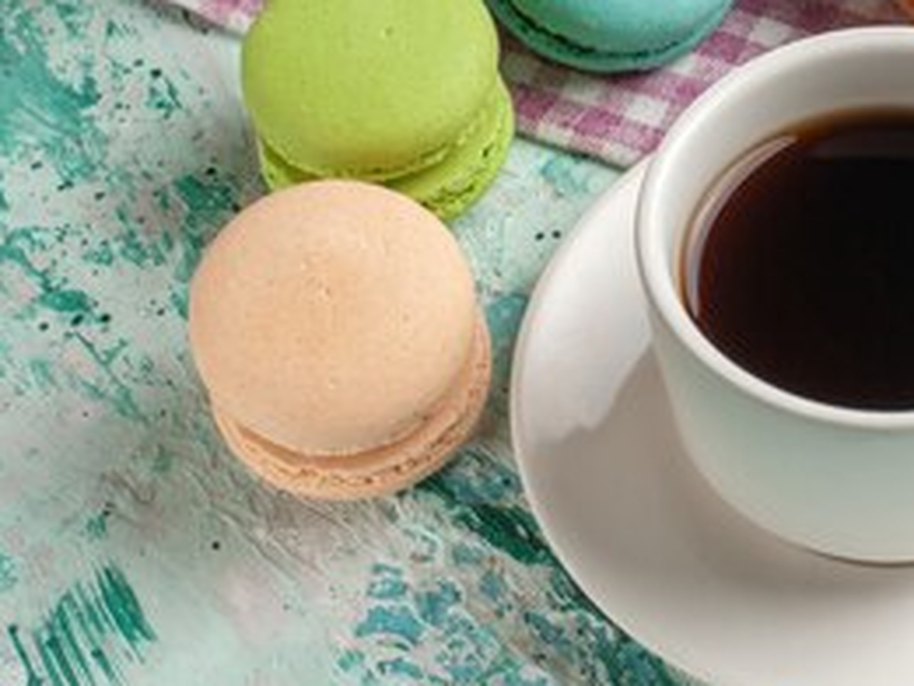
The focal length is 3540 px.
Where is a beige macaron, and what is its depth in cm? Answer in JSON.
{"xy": [341, 341], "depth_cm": 64.5}
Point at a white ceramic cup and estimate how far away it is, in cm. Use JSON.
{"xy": [894, 449], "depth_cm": 57.8}
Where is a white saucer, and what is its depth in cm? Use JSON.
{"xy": [905, 610], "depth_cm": 62.3}
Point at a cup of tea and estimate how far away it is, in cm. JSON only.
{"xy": [894, 281], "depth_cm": 60.8}
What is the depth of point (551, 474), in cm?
63.7
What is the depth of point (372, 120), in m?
0.69
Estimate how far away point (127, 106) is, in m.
0.74
